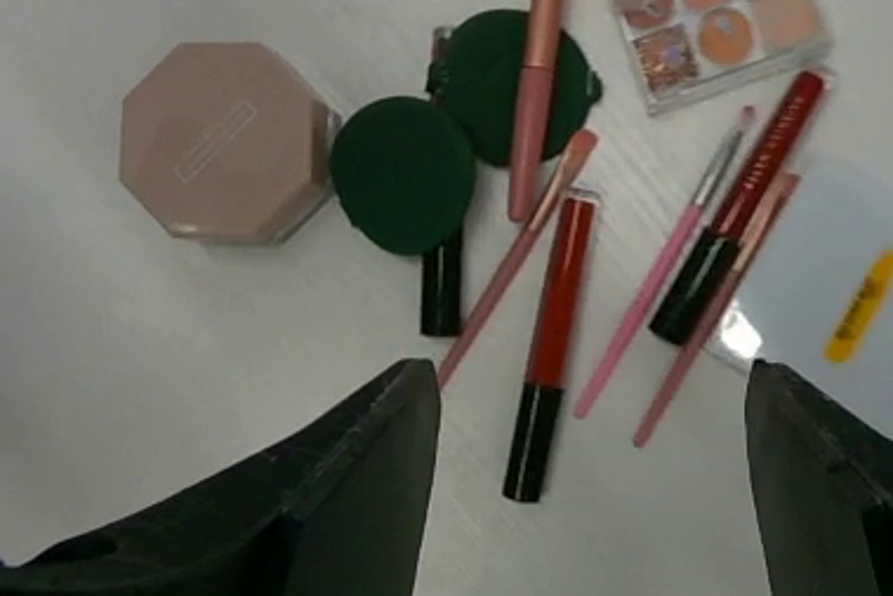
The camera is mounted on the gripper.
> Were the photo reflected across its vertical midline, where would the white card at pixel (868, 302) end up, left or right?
left
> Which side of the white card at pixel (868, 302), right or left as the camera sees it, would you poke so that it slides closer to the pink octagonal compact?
right
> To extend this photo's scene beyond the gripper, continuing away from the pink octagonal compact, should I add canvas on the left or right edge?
right
